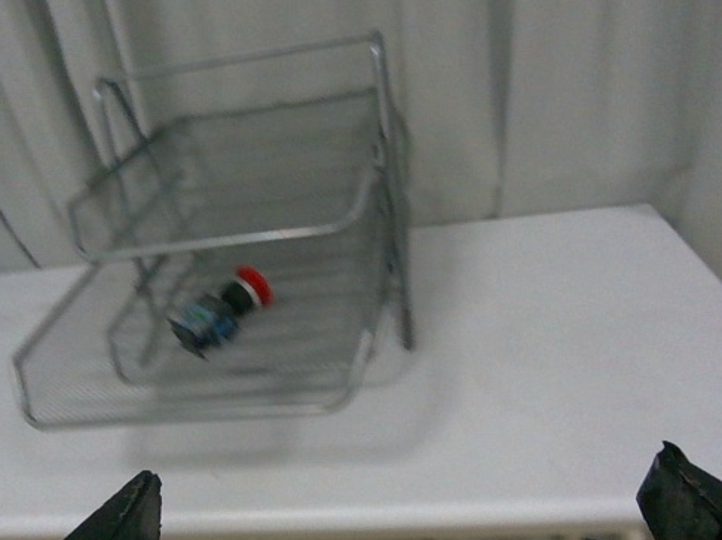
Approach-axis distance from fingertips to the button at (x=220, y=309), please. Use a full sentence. Only counting the approach direction, the button at (x=220, y=309) is forward of the fingertip plane by 0.332 metres.
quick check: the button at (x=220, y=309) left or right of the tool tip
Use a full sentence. From the hand's current position, the button at (x=220, y=309) is to the left.
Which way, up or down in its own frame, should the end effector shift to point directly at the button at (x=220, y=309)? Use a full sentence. To aim directly at the button at (x=220, y=309), the end effector must shift, in its own frame, down.
